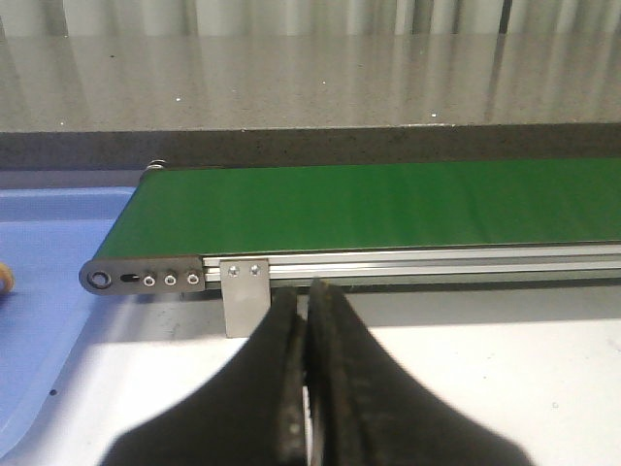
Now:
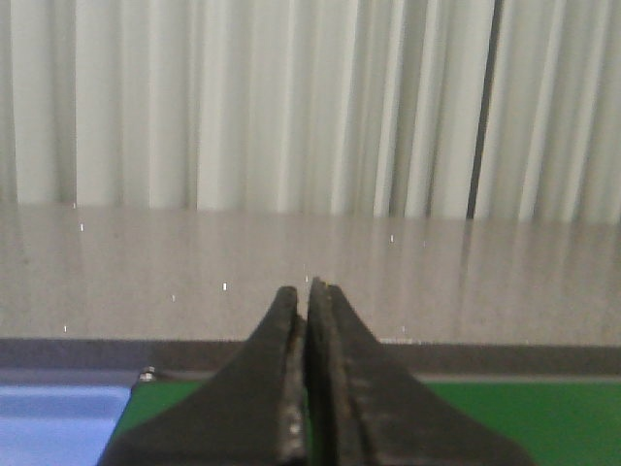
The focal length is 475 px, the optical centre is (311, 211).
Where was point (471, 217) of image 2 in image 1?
[503, 32]
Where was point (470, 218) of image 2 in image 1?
[502, 33]
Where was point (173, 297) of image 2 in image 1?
[177, 99]
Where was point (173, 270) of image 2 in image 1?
[175, 79]
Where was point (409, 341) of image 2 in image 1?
[441, 124]
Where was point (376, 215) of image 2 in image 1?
[398, 33]
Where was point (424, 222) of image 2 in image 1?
[451, 37]
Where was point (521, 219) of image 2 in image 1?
[559, 31]
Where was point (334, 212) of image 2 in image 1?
[350, 32]
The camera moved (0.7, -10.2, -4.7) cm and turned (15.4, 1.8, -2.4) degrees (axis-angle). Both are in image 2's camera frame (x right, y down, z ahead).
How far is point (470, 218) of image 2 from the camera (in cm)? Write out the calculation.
Same point in image 1: (502, 33)
Lens distortion: small
With the camera's turn undone = (502, 33) rotated by (-15.4, -1.8, 2.4) degrees = (479, 177)
Disparity in y = 177 - 218 = -41 px
Pixels from centre = 177 - 211 = -34 px
Depth = (focal length * move down - pixels from centre * move ahead) / disparity = (475 * (-10.2) - (-34) * (-4.7)) / (-41) = (-4845 - 159.8) / (-41) = -5004.8 / (-41) = 122.1 cm
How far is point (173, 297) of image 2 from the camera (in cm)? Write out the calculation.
Same point in image 1: (177, 99)
Lens distortion: small
With the camera's turn undone = (177, 99) rotated by (-15.4, -1.8, 2.4) degrees = (167, 223)
Disparity in y = 223 - 297 = -74 px
Pixels from centre = 223 - 211 = 12 px
Depth = (focal length * move down - pixels from centre * move ahead) / disparity = (475 * (-10.2) - 12 * (-4.7)) / (-74) = (-4845 - (-56.4)) / (-74) = -4788.6 / (-74) = 64.7 cm
